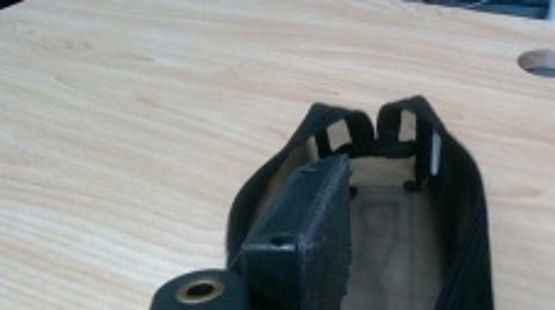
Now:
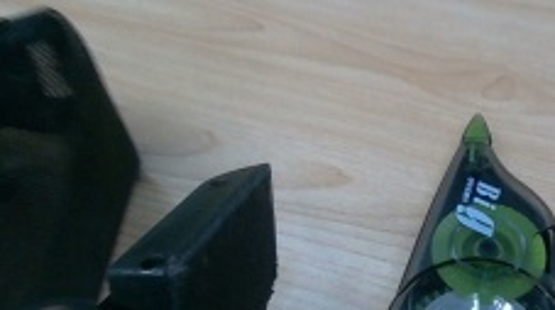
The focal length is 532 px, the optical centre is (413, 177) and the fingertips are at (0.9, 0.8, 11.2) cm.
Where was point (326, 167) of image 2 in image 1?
[527, 187]
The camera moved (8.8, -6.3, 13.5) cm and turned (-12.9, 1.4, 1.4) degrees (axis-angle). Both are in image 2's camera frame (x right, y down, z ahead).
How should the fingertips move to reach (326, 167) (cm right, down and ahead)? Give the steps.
Match in image 1: (527, 187)
Lens distortion: small
Corrected for the turn = (527, 187) rotated by (12.9, -1.4, -1.4) degrees = (515, 63)
Shift in x = 515 - 326 = 189 px
Pixels from centre = 515 - 413 = 102 px
Depth = (focal length * move right - pixels from centre * move ahead) / shift = (532 * 8.8 - 102 * 13.5) / 189 = (4681.6 - 1377) / 189 = 3304.6 / 189 = 17.5 cm
Right of the camera = (x - centre x) * depth / focal length = (326 - 413) * 17.5 / 532 = -2.9 cm
Down from the camera = (y - centre y) * depth / focal length = (167 - 177) * 17.5 / 532 = -0.3 cm
From the fingertips = (right, down, depth) - fingertips = (-2.9, -0.3, 17.5) - (0.9, 0.8, 11.2) = (-3.8, -1.1, 6.3) cm
If I closed now, would that point be between the fingertips? no
